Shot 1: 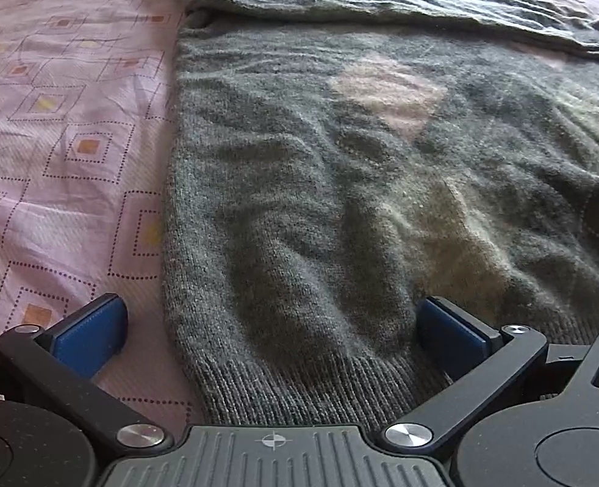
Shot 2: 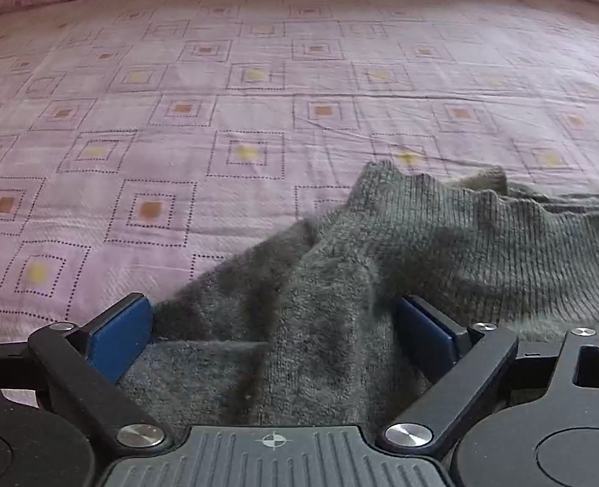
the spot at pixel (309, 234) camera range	0.162m
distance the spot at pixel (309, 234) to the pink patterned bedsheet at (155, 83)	0.167m
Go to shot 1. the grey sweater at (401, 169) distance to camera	0.179m
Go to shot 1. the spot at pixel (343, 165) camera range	0.179m
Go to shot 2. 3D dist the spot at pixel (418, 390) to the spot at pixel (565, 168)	0.157m
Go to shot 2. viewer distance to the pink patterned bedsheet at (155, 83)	0.261m
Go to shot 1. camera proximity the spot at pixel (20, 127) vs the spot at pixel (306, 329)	the spot at pixel (306, 329)
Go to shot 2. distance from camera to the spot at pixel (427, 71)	0.271m
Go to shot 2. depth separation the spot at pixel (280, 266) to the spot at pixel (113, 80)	0.112m
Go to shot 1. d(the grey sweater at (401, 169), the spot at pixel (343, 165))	0.024m
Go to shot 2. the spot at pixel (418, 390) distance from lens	0.120m
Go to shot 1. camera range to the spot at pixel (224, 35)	0.255m
